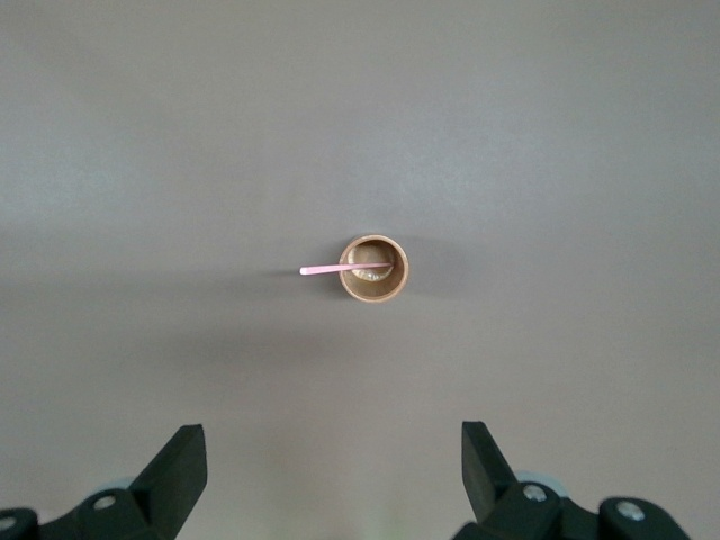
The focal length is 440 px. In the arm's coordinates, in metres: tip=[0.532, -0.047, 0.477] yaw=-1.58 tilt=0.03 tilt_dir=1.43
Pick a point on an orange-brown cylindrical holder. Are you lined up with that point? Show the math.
Orange-brown cylindrical holder: pixel (375, 295)
Going straight down, the gripper lands at: (361, 278)
Error right in the picture ~ 0.019 m
Error up in the picture ~ -0.019 m
Picture right, in the arm's axes = (cos(yaw), sin(yaw)) = (cos(-1.58), sin(-1.58)) = (-0.009, -1.000)
Picture up, in the arm's axes = (-sin(yaw), cos(yaw)) = (1.000, -0.009)
Move = error right * picture right + error up * picture up = 0.019 * (-0.009, -1.000) + (-0.019) * (1.000, -0.009) = (-0.019, -0.019) m
Goal = tip + move = (0.532, -0.047) + (-0.019, -0.019) = (0.513, -0.066) m
Distance to move = sqrt((-0.019)**2 + (-0.019)**2) = 0.027 m
Lined up (within 0.02 m)? 0.027 >= 0.02, so no
